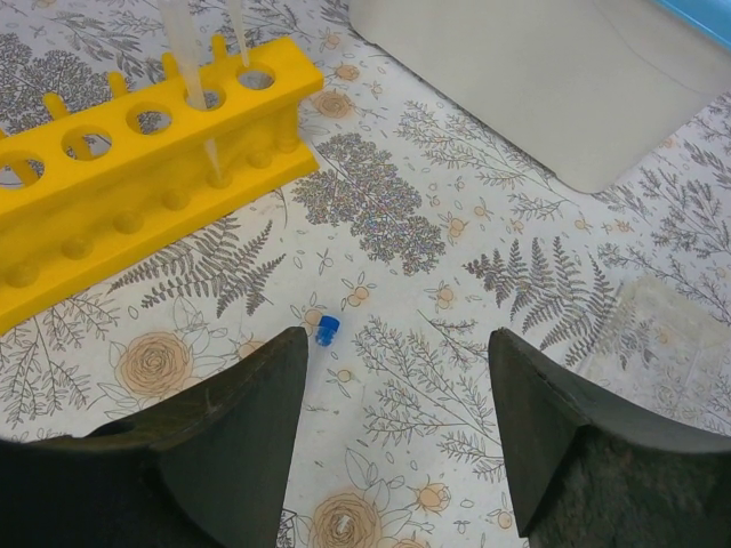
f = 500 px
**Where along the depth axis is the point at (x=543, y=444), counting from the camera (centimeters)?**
9.1 cm

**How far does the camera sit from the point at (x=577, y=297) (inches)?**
14.5 in

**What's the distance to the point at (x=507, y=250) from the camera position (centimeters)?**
37.5 cm

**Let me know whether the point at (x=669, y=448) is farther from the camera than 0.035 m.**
Yes

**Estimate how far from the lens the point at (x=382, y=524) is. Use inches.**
11.1 in

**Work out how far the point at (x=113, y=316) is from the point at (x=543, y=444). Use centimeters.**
28.5 cm

